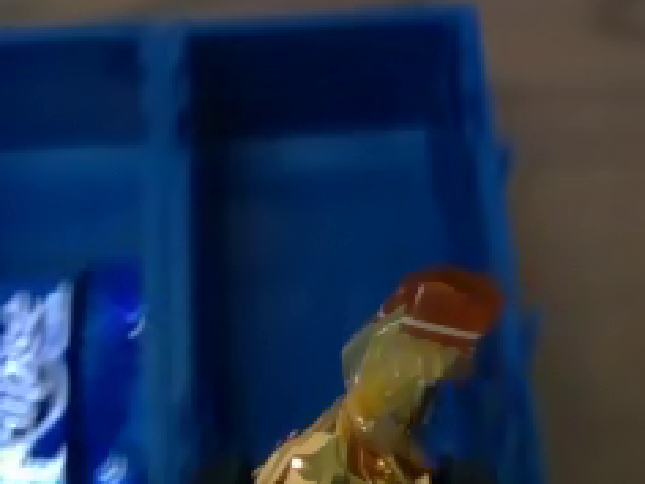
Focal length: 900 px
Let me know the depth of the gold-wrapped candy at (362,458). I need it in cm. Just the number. 8.6
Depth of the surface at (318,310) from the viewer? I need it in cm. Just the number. 33.1
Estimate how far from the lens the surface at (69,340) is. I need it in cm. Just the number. 30.1
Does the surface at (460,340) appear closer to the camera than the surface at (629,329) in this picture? Yes
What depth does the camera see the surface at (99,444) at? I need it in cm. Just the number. 29.4
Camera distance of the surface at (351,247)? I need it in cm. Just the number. 33.7
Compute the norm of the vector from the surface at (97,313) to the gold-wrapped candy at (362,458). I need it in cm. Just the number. 23.2
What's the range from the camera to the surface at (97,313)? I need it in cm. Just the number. 30.4
